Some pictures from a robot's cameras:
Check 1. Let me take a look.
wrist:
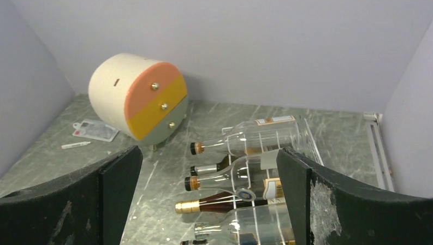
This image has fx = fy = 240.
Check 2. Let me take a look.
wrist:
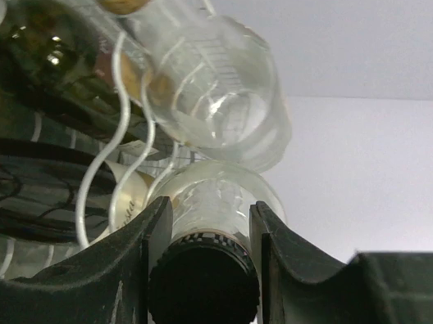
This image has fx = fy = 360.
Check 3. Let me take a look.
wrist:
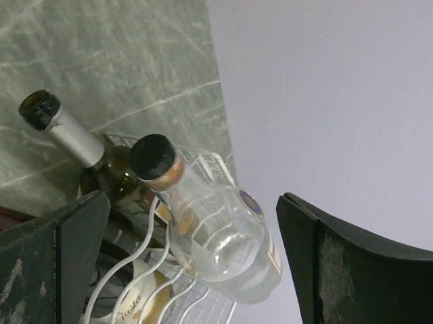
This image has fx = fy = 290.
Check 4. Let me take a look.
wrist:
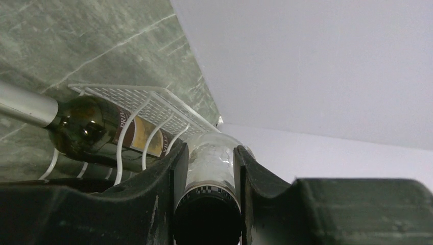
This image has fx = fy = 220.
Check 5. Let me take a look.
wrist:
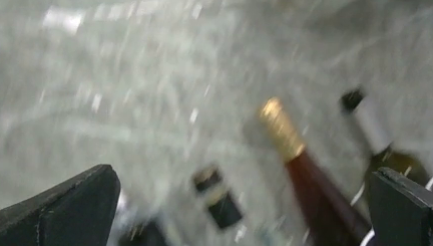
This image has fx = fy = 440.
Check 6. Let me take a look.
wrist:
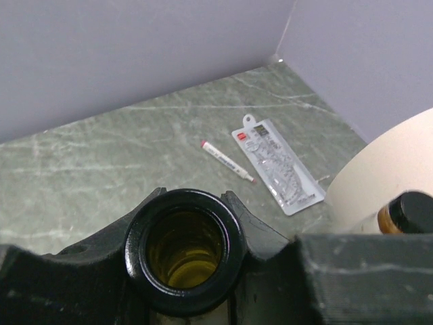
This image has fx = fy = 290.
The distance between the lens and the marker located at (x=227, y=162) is 47cm.
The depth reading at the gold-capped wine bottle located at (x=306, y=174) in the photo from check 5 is 43cm.
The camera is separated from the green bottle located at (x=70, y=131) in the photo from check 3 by 23cm.
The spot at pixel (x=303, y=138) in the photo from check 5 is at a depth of 49cm.
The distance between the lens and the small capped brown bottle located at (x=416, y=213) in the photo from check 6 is 17cm.
